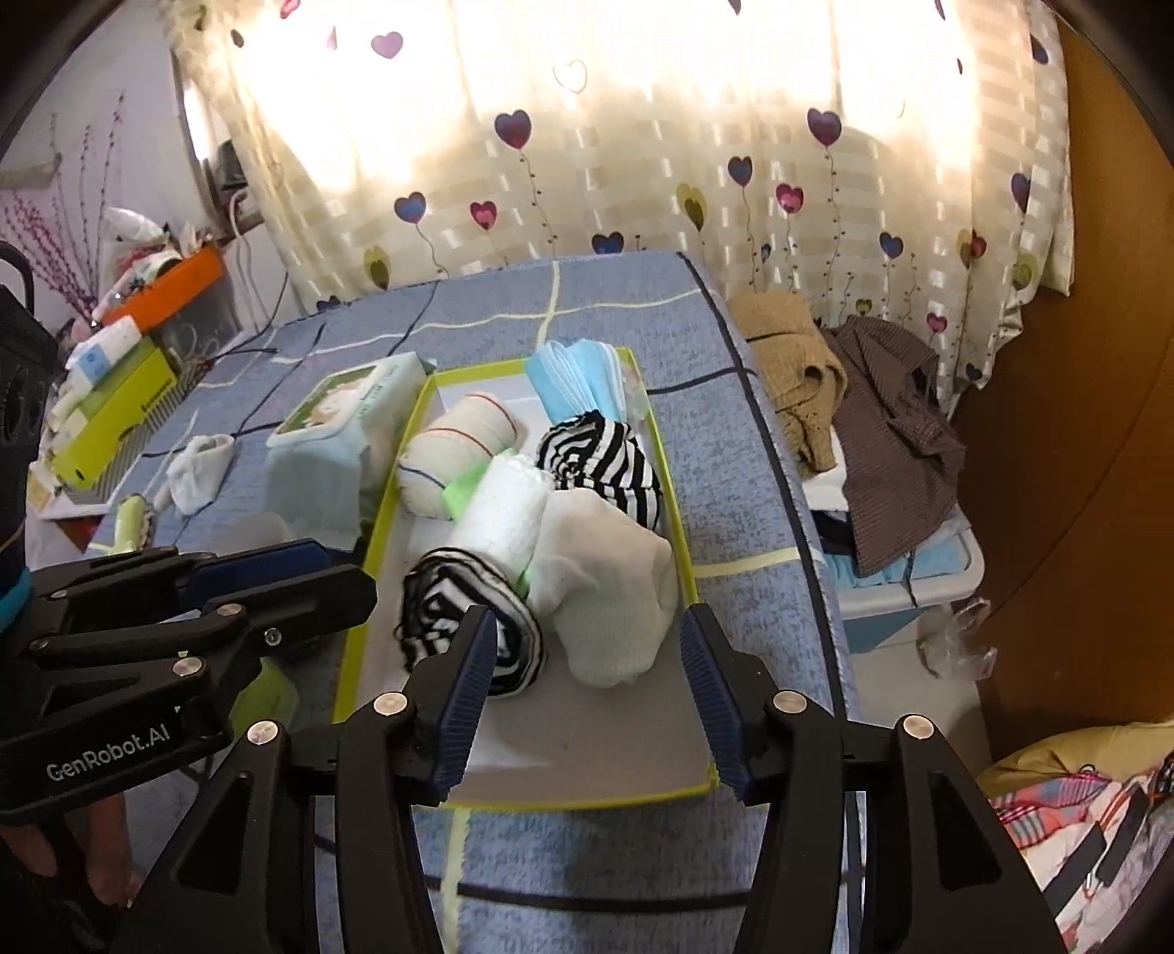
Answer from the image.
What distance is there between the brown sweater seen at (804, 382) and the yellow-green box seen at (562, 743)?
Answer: Straight line: 0.436 meters.
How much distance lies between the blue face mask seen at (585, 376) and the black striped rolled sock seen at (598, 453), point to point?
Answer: Straight line: 0.061 meters.
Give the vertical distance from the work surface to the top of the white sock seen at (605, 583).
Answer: Its top is 0.051 meters up.
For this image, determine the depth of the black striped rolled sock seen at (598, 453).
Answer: I'd estimate 0.218 meters.
